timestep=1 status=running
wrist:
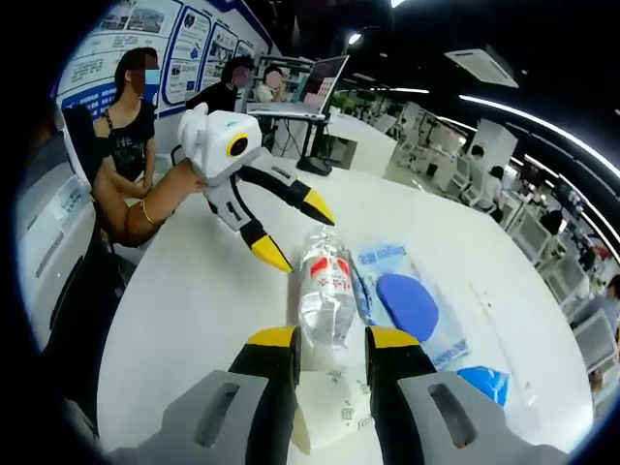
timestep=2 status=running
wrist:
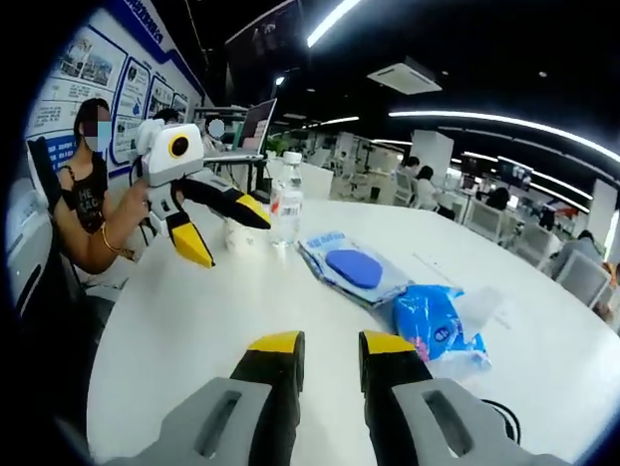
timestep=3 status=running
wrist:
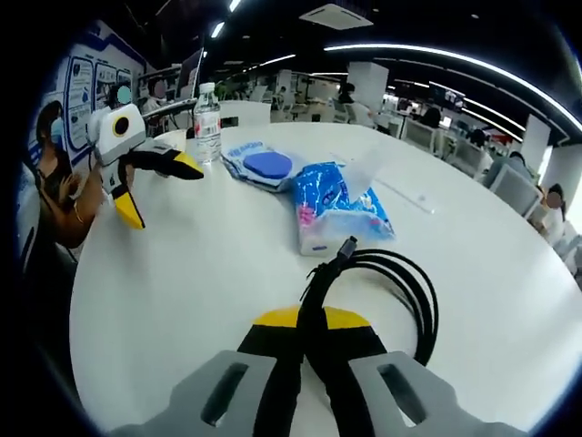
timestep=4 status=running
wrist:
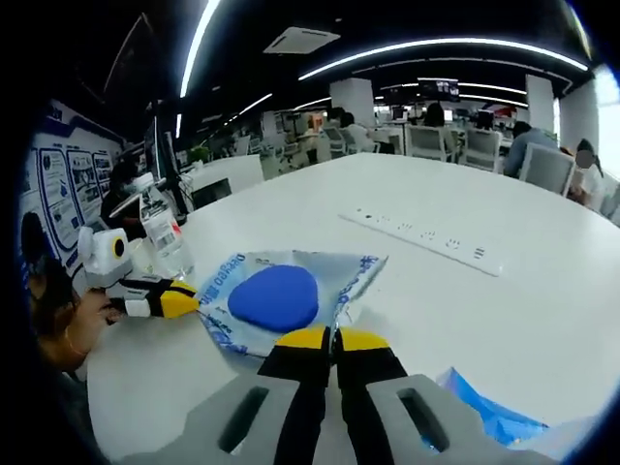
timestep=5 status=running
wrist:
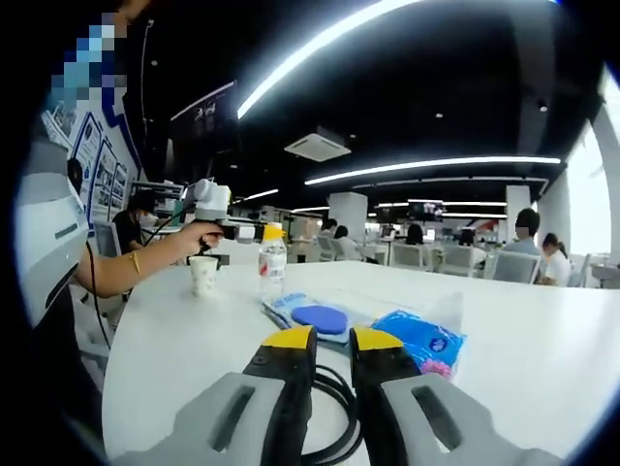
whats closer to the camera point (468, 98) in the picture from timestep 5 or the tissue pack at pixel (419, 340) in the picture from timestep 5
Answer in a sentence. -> Out of point (468, 98) in the picture from timestep 5 and the tissue pack at pixel (419, 340) in the picture from timestep 5, closest to the camera is the tissue pack at pixel (419, 340) in the picture from timestep 5.
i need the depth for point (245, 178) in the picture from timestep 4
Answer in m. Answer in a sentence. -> Point (245, 178) in the picture from timestep 4 is at a depth of 1.955 m.
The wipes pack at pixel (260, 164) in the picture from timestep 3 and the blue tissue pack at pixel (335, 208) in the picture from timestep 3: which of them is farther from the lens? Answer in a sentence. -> For the wipes pack at pixel (260, 164) in the picture from timestep 3 versus the blue tissue pack at pixel (335, 208) in the picture from timestep 3, the deeper object is the wipes pack.
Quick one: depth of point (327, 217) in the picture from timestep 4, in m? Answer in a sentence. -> The estimated depth of point (327, 217) in the picture from timestep 4 from the camera is 0.391 m.
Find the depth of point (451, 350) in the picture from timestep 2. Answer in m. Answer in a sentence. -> The picture puts point (451, 350) in the picture from timestep 2 at a depth of 0.136 m.
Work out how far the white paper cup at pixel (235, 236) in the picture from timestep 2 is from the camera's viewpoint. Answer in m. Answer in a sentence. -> The range from the camera to the white paper cup at pixel (235, 236) in the picture from timestep 2 is 0.340 m.
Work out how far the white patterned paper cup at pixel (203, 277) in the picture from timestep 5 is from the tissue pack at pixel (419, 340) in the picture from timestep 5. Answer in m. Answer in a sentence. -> The white patterned paper cup at pixel (203, 277) in the picture from timestep 5 and the tissue pack at pixel (419, 340) in the picture from timestep 5 sit about 0.432 m from each other.
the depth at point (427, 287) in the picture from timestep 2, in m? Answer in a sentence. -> Point (427, 287) in the picture from timestep 2 lies at roughly 0.228 m from the camera.
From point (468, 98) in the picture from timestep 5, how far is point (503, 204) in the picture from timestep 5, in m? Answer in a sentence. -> The distance of point (468, 98) in the picture from timestep 5 from point (503, 204) in the picture from timestep 5 is about 3.566 m.
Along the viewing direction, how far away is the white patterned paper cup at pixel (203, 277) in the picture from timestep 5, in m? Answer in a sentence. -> The depth of the white patterned paper cup at pixel (203, 277) in the picture from timestep 5 is 0.393 m.
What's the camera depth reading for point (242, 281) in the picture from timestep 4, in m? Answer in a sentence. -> The range from the camera to point (242, 281) in the picture from timestep 4 is 0.210 m.
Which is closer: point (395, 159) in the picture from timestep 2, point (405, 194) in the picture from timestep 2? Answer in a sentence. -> Of point (405, 194) in the picture from timestep 2 and point (395, 159) in the picture from timestep 2, the one nearer the lens is point (405, 194) in the picture from timestep 2.
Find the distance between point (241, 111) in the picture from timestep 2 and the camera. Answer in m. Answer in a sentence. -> Measured from the camera, point (241, 111) in the picture from timestep 2 is 4.100 m away.
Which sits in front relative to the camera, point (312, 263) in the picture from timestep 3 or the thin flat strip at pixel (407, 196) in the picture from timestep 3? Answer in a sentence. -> Of point (312, 263) in the picture from timestep 3 and the thin flat strip at pixel (407, 196) in the picture from timestep 3, nearest the camera position is point (312, 263) in the picture from timestep 3.
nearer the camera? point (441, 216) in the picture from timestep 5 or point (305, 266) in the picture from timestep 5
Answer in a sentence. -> Of point (441, 216) in the picture from timestep 5 and point (305, 266) in the picture from timestep 5, the camera is closer to point (305, 266) in the picture from timestep 5.
